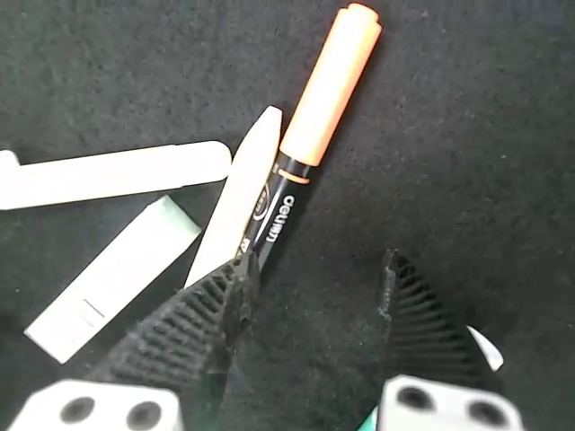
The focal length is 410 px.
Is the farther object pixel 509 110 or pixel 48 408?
pixel 509 110

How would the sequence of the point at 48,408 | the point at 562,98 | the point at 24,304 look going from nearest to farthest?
the point at 48,408 → the point at 562,98 → the point at 24,304

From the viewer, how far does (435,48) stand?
0.11m

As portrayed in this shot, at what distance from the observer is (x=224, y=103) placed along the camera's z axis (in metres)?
0.12

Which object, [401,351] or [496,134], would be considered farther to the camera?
[496,134]

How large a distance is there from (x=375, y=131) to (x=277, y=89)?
31 mm

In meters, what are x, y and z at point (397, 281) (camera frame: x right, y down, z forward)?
(0.031, 0.019, 0.112)

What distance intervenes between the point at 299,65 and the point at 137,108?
0.165 ft

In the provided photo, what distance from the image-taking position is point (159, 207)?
12.4 cm

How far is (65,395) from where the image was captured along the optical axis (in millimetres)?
75

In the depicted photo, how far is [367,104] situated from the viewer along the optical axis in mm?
118

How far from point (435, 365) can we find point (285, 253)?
0.06 metres

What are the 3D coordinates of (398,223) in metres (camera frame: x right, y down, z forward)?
(0.037, 0.004, 0.129)

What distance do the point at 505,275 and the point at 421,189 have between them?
0.129 ft

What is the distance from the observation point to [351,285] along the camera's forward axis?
136 millimetres

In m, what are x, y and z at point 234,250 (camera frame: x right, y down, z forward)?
(-0.016, 0.013, 0.132)

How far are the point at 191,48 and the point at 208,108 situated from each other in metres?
0.02

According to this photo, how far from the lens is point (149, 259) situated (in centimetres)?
12.4

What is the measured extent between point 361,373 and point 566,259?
0.246 feet

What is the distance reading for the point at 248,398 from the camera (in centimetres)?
15.1

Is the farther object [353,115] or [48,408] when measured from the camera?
[353,115]

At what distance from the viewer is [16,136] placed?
0.428ft

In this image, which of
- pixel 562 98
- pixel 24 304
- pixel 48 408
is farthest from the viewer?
pixel 24 304
